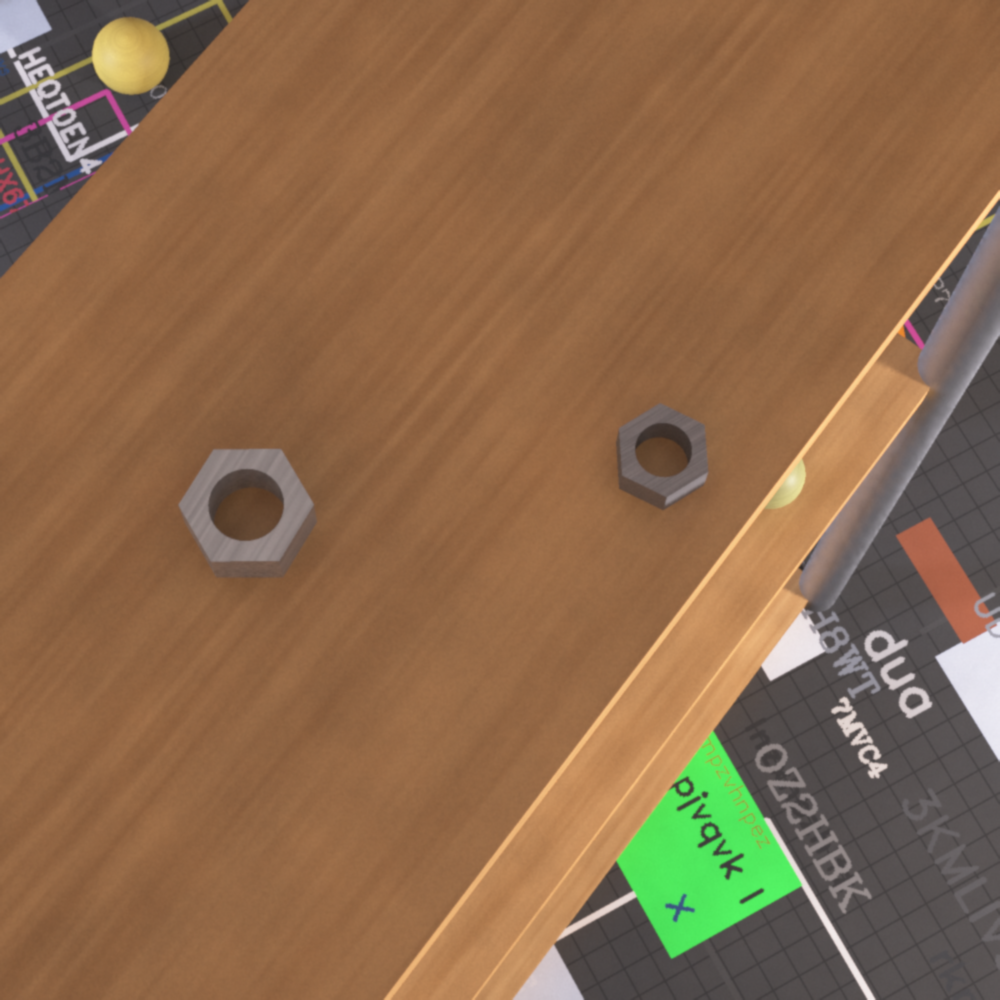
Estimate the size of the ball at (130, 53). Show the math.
Actual size ≈ 3.9 cm
Edges: (130, 17), (130, 93)
Apparent size = 93 - 17 = 76 px
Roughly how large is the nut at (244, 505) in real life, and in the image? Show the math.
Actual size ≈ 3.1 cm
Edges: (213, 451), (284, 574)
Apparent size = √((284 - 213)² + (574 - 451)²) = 142 px
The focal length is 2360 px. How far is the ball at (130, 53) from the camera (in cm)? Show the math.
Depth = focal length · actual size / apparent size = 2360 · 3.9 / 76 = 121.1 cm
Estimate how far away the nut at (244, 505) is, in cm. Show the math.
Depth = focal length · actual size / apparent size = 2360 · 3.1 / 142 = 51.5 cm
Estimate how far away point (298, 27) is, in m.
0.566
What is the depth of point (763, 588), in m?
0.844
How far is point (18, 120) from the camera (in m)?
1.244
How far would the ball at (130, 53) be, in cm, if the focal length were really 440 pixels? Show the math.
Depth = focal length · actual size / apparent size = 440 · 3.9 / 76 = 22.6 cm
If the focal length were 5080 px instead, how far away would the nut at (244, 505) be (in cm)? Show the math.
Depth = focal length · actual size / apparent size = 5080 · 3.1 / 142 = 110.9 cm
